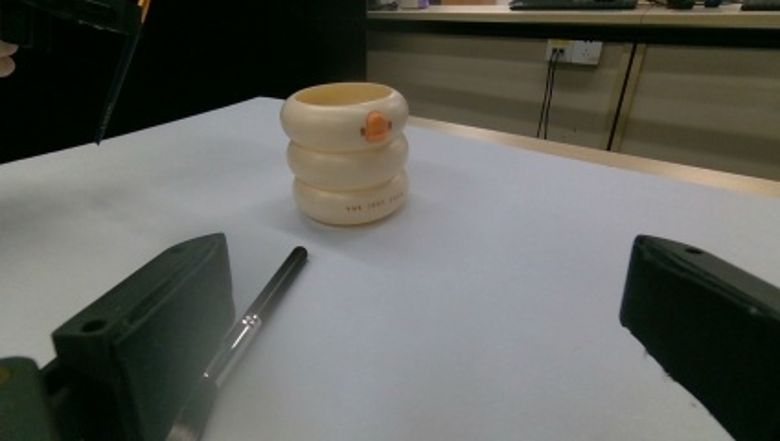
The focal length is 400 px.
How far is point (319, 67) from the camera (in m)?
1.305
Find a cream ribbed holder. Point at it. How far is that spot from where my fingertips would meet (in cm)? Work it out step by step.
Where the fingertips would meet: at (421, 242), depth ≈ 11.2 cm
Cream ribbed holder: at (344, 118), depth ≈ 28.2 cm
Ahead = object depth − fingertip depth = 28.2 − 11.2 = 17.0 cm
Right of the fingertips ≈ -4.0 cm
Down from the fingertips ≈ -7.8 cm
Total distance = √(ahead² + right² + down²) = √(17.0² + (-4.0)² + (-7.8)²) = 19.1 cm
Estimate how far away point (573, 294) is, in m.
0.252
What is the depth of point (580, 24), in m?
1.008
